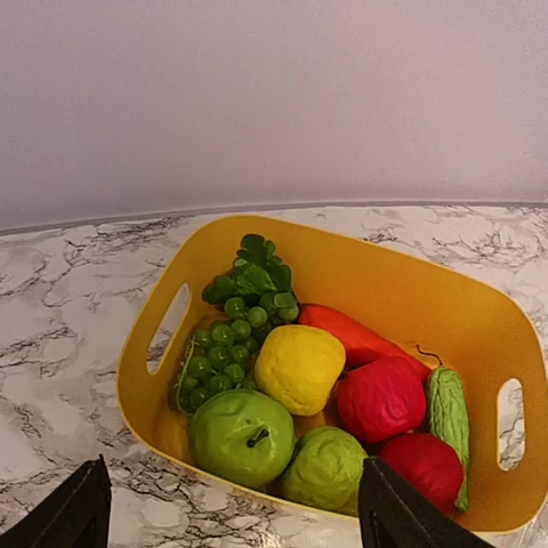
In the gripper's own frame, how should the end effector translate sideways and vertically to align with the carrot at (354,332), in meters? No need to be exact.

0.11 to the right, 0.10 down

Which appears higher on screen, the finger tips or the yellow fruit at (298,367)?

The yellow fruit at (298,367)

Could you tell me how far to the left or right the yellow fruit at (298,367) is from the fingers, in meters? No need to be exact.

0.05 to the right

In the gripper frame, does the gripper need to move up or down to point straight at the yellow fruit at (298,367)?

down

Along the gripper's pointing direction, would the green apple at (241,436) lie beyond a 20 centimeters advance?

No

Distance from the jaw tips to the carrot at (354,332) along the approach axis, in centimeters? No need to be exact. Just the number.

23

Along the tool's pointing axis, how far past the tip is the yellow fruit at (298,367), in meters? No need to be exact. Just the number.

0.17

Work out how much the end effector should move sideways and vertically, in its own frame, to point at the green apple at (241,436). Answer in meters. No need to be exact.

0.01 to the right, 0.11 down

